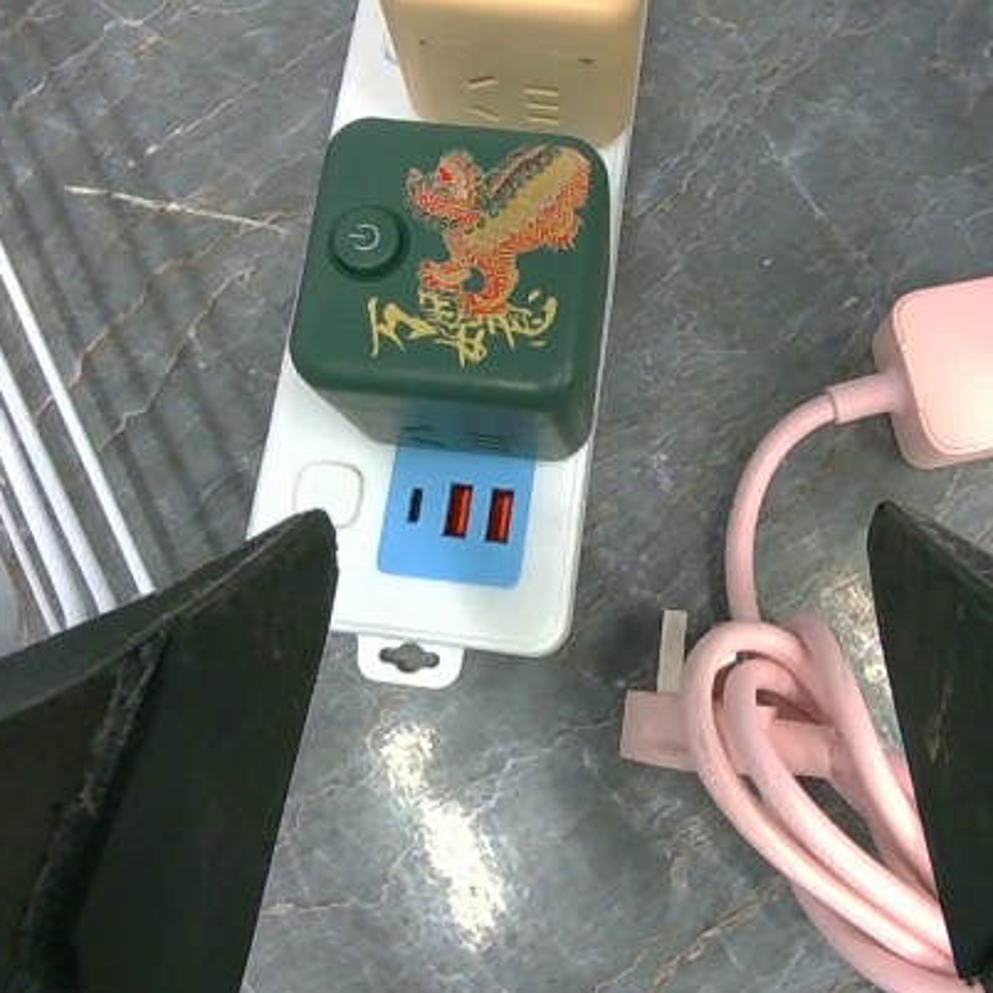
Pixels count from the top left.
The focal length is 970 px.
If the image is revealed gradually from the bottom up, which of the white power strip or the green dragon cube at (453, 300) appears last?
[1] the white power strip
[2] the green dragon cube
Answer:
2
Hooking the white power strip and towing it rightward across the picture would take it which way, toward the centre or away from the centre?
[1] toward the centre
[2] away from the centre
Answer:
1
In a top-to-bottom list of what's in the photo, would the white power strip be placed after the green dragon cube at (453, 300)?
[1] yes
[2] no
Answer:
1
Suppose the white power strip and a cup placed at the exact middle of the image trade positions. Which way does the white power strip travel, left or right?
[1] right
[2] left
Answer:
1
